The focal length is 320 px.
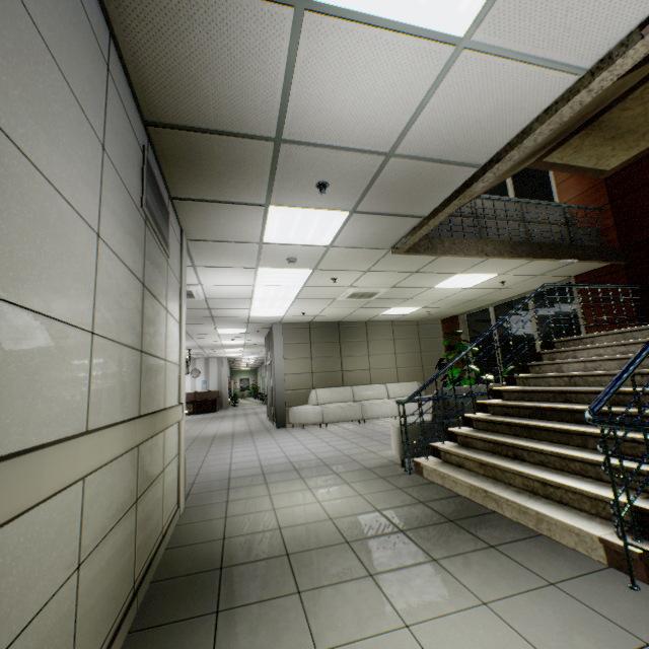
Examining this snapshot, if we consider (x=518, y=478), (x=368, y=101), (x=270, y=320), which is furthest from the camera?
(x=270, y=320)

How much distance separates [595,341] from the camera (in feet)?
15.3

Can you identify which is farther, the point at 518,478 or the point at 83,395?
the point at 518,478

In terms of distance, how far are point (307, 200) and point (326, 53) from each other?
1.62 meters

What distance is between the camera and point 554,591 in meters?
1.94

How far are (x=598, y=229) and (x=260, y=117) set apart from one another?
7631mm

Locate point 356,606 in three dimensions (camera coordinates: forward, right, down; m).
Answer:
(1.92, 0.19, 1.68)

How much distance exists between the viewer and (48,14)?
3.92ft

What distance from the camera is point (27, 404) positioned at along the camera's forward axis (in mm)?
1036

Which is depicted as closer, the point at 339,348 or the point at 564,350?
the point at 564,350

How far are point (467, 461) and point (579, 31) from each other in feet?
12.9

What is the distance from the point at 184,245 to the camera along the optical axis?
4086 mm

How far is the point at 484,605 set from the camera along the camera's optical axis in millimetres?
1864

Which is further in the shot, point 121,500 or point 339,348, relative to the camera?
point 339,348

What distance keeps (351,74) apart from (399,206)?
1.85 m

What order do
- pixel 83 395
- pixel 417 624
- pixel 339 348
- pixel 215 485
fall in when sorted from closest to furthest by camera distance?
pixel 83 395
pixel 417 624
pixel 215 485
pixel 339 348

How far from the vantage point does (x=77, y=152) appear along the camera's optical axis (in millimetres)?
1399

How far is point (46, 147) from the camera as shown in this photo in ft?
3.82

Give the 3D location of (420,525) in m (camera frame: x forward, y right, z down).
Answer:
(2.91, 0.86, 1.80)

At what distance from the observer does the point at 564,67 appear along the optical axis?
86.2 inches

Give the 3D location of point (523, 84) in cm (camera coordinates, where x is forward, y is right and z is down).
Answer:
(229, 140, -169)

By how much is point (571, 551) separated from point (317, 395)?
26.5ft

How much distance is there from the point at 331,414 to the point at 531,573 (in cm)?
754
